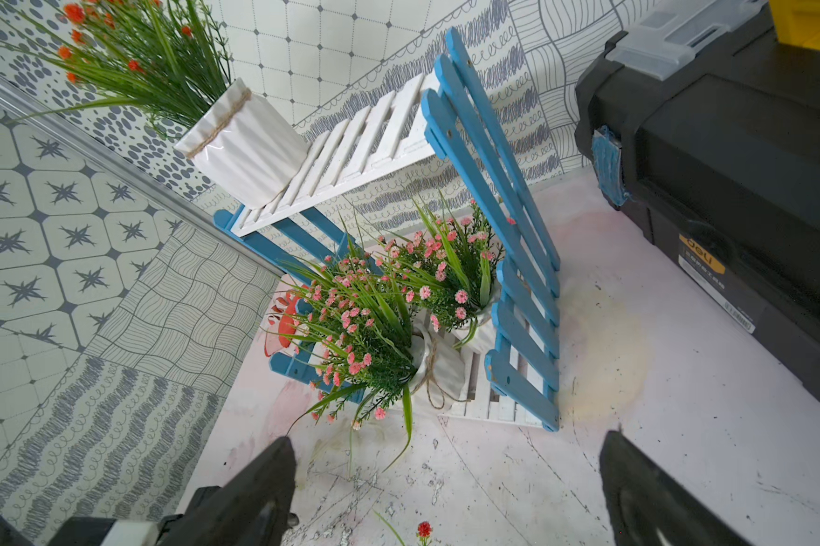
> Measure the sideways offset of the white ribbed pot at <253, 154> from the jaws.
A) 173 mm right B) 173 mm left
B
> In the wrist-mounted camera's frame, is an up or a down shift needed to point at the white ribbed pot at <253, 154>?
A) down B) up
B
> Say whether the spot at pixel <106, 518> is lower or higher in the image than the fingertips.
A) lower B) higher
A
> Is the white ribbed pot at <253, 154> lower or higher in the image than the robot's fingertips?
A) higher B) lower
A
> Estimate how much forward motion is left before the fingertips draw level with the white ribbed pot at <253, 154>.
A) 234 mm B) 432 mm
A
